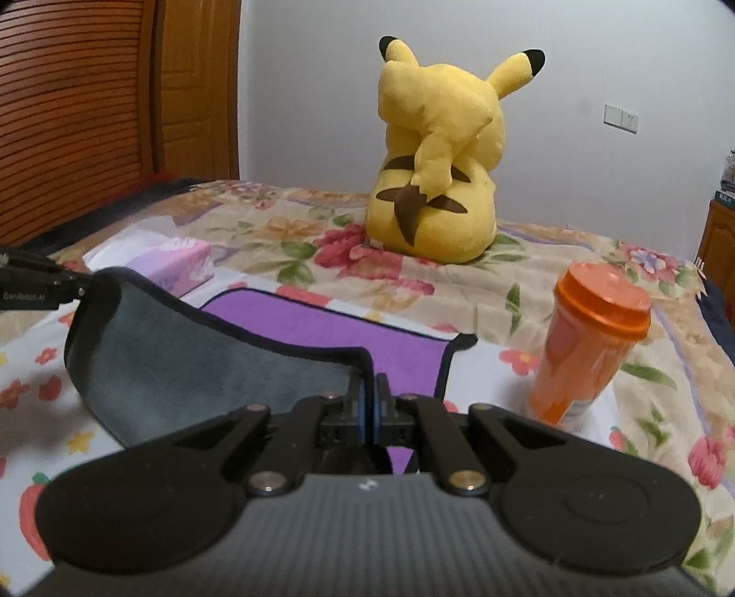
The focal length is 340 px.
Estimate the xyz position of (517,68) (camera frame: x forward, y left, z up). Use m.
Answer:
(0.496, -0.285, 0.451)

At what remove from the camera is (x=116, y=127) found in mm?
633

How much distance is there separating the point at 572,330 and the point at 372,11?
5.589ft

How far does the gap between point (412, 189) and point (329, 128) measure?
51.20 inches

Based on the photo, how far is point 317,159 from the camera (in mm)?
1670

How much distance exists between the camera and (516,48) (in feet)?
3.483

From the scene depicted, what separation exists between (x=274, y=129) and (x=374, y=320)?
169.7 centimetres

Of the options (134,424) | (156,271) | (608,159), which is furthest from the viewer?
(608,159)

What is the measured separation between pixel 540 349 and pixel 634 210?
1375 mm

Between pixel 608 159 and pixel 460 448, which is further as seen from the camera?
pixel 608 159

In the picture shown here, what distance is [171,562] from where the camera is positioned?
31 millimetres

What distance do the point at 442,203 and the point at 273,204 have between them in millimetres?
484

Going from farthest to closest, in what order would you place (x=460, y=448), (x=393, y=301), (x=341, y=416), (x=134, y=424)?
1. (x=393, y=301)
2. (x=134, y=424)
3. (x=341, y=416)
4. (x=460, y=448)

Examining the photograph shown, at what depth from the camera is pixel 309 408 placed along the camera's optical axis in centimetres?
9.0

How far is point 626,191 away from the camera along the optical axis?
1155mm

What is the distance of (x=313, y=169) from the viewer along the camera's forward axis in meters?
1.704

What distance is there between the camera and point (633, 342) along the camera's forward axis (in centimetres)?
18.0

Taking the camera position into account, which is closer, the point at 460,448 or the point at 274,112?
the point at 460,448

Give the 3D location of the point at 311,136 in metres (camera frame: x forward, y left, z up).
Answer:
(1.613, 0.308, 0.867)

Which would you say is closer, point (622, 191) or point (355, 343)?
point (355, 343)

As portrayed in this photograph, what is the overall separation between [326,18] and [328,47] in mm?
176

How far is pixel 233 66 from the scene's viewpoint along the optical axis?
1.469 m

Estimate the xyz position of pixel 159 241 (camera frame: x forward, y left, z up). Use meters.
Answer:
(0.395, 0.288, 0.082)
